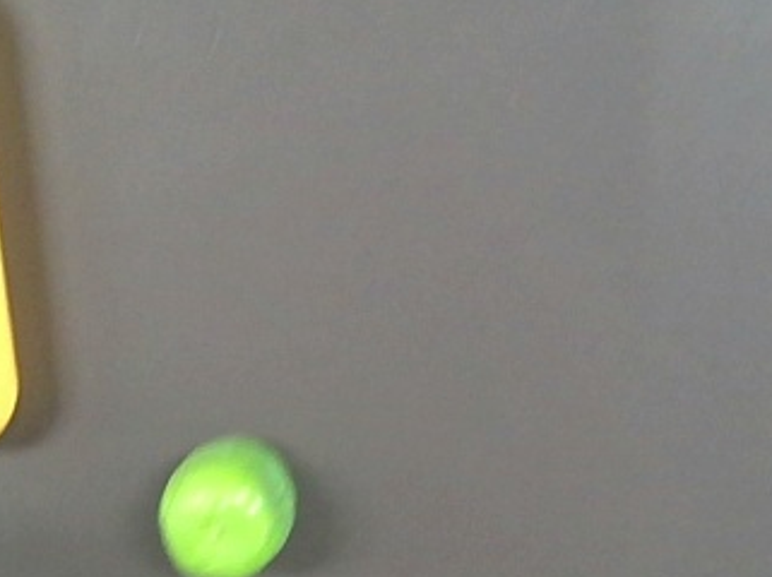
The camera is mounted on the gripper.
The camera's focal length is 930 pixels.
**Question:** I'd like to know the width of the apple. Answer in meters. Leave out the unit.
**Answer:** 0.084

